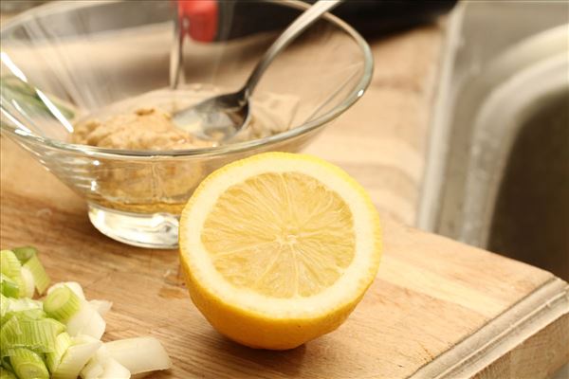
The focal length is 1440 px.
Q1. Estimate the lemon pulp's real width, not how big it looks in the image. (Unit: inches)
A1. 1.8

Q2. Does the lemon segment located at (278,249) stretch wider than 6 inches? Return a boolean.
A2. False

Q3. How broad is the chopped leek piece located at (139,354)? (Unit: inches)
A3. 0.5

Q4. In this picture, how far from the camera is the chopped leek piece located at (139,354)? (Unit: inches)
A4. 17.6

